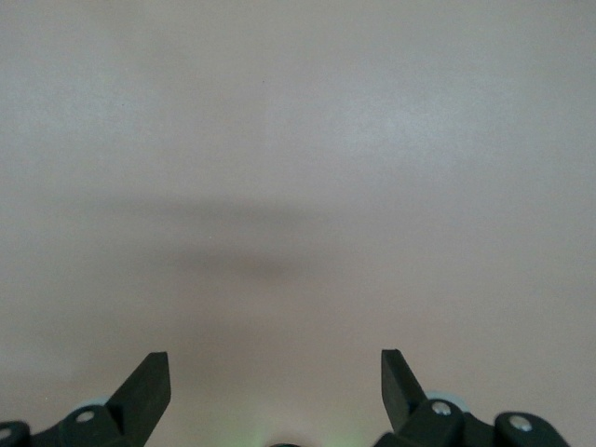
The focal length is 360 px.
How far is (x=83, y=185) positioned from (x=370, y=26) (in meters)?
0.56

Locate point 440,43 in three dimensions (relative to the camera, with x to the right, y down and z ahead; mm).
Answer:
(213, -277, 545)

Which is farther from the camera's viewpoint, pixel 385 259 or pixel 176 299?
pixel 176 299

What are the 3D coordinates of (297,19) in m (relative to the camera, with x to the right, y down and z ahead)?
(-0.004, -0.321, 0.558)

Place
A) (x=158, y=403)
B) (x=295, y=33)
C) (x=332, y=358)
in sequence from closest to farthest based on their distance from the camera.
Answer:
(x=158, y=403) → (x=295, y=33) → (x=332, y=358)

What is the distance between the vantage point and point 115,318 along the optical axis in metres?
0.68

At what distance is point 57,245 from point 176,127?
32.1cm

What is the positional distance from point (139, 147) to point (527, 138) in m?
0.64

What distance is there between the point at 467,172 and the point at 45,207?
2.433 ft

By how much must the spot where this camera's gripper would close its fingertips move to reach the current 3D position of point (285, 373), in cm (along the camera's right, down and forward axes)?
(-1.7, 21.7, 50.3)

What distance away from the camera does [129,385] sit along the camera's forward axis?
122 mm

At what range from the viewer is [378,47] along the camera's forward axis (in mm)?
555

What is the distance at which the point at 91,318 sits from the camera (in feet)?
2.24

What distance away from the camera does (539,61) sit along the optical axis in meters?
0.54

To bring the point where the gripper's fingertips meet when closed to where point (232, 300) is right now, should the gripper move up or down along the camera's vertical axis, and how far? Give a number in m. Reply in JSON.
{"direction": "down", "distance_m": 0.076}

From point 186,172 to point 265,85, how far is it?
198mm

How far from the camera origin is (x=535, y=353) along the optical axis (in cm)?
61.6

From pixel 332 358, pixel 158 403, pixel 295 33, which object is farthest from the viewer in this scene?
pixel 332 358

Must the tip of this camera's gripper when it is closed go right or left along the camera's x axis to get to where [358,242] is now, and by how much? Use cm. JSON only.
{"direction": "right", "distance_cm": 11.0}

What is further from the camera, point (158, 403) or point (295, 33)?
point (295, 33)

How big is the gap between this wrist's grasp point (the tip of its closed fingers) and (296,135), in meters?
0.47

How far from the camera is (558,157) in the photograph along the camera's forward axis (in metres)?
0.56

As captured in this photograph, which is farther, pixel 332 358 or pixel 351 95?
pixel 332 358

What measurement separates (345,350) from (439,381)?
0.17 metres

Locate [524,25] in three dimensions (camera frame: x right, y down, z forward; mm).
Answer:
(333, -296, 530)

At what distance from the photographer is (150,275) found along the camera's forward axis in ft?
2.15

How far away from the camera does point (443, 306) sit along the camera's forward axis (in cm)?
61.7
